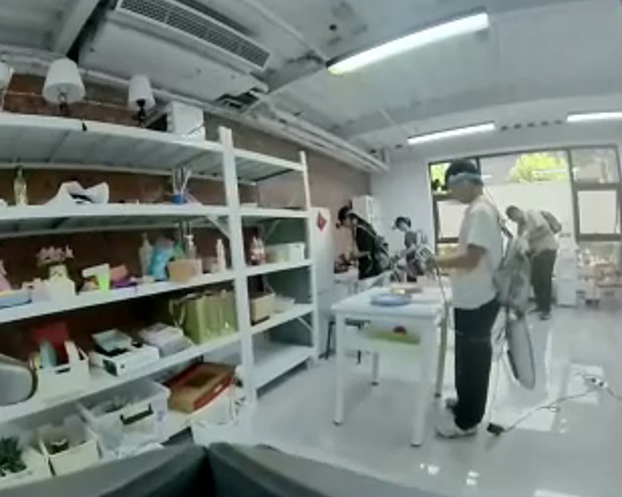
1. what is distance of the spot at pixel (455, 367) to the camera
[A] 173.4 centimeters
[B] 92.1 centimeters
A
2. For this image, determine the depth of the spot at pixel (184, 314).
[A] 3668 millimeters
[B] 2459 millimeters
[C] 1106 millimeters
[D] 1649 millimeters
D
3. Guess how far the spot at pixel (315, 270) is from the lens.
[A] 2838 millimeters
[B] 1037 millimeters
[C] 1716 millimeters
A
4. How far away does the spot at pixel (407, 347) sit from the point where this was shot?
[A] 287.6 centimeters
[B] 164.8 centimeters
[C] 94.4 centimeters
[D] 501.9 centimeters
B
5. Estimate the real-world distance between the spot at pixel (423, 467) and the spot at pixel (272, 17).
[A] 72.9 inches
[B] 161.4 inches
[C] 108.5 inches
C
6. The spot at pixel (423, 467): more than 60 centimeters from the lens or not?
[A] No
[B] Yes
B
